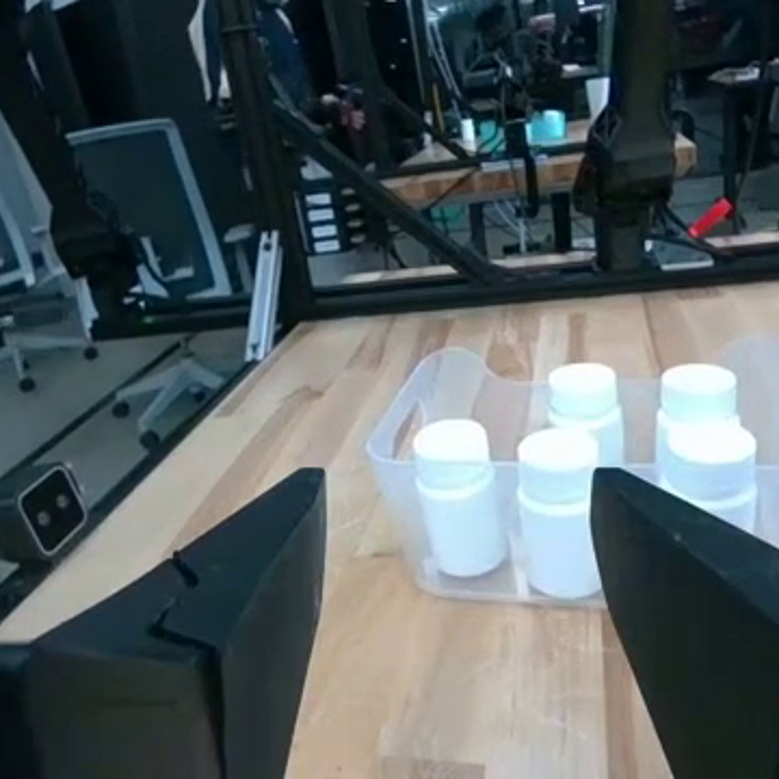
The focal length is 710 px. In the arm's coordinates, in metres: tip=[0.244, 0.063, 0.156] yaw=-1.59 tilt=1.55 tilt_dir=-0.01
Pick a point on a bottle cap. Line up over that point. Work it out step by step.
Bottle cap: pixel (581, 381)
Where the gripper would land: below the picture
Error right in the picture ~ 0.051 m
Error up in the picture ~ 0.193 m
Picture right, in the arm's axes = (cos(yaw), sin(yaw)) = (cos(-1.59), sin(-1.59)) = (-0.019, -1.000)
Picture up, in the arm's axes = (-sin(yaw), cos(yaw)) = (1.000, -0.019)
Move = error right * picture right + error up * picture up = 0.051 * (-0.019, -1.000) + 0.193 * (1.000, -0.019) = (0.192, -0.055) m
Goal = tip + move = (0.244, 0.063) + (0.192, -0.055) = (0.436, 0.008) m
Length of the move = sqrt(0.192**2 + (-0.055)**2) = 0.200 m
Lined up before the move (within 0.02 m)? 0.200 >= 0.02, so no
